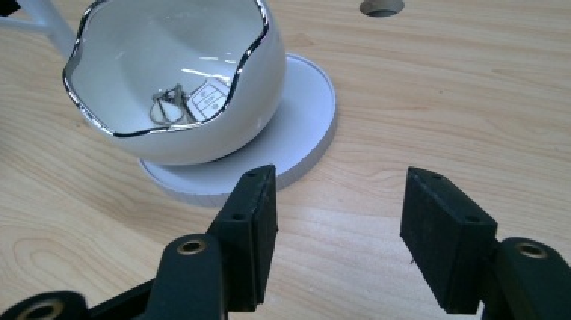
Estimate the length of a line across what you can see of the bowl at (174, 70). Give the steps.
Actual size ~ 13.0 cm
Opposite edges: (64, 82), (283, 82)
Size in pixels = 283 - 64 = 219 px
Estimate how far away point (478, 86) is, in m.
0.27
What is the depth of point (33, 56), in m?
0.41
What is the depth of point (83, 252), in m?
0.23
